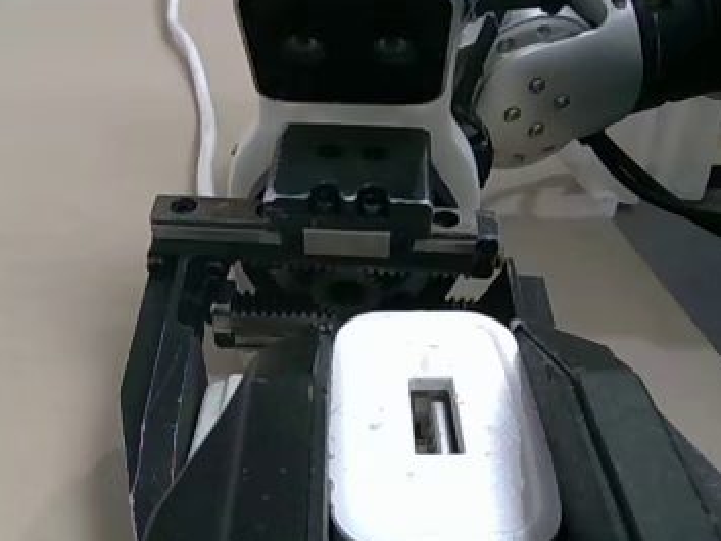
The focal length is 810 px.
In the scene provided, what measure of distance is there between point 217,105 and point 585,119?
19.4 cm

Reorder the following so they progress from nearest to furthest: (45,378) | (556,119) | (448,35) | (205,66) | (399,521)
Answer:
(399,521) < (448,35) < (45,378) < (556,119) < (205,66)

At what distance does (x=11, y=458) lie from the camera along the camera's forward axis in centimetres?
18.1

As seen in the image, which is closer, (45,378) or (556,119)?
(45,378)

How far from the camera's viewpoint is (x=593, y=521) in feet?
0.221

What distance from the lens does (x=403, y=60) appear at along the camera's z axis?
0.157 metres

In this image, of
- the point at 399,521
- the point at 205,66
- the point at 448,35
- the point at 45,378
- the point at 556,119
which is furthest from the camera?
the point at 205,66

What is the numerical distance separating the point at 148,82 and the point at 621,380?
0.381 meters

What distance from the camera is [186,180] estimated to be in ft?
1.056

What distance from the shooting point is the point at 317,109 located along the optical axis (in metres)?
0.175

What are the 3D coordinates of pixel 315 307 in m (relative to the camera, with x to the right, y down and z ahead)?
(-0.010, 0.009, 0.186)

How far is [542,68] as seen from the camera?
25.7 centimetres

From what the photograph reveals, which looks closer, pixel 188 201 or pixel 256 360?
pixel 256 360

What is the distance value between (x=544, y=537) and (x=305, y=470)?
22 millimetres

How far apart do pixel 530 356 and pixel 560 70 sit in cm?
19.0

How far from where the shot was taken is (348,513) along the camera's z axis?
0.237 ft

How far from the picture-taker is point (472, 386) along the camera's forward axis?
3.40 inches

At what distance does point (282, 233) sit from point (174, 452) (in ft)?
0.168

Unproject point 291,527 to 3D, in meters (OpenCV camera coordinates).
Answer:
(-0.006, 0.021, 0.064)

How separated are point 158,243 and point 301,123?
0.137ft

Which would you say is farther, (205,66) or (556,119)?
(205,66)

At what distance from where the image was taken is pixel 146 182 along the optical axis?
318mm

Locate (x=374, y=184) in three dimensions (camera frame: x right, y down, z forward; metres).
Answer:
(0.003, -0.018, 0.169)
